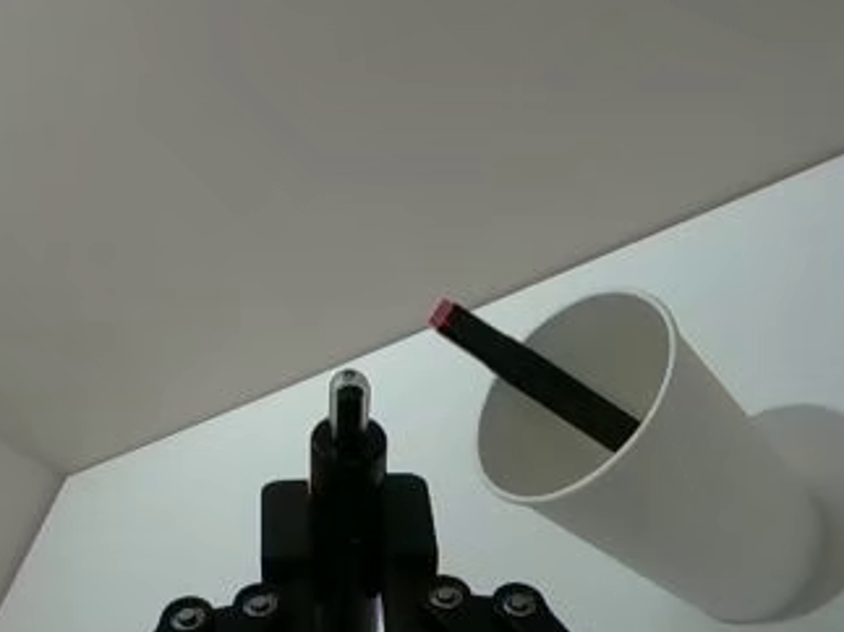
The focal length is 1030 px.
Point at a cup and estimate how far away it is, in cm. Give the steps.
Position in the image: (678, 476)
Edge pixels: (609, 555), (712, 373)
Apparent size = sqrt((712 - 609)^2 + (555 - 373)^2) = 209 px
Actual size: about 7.5 cm
Depth = focal length * actual size / apparent size = 1030 * 7.5 / 209 = 37.0 cm
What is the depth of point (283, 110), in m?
0.57
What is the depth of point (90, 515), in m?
0.83
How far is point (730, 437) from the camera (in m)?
0.37
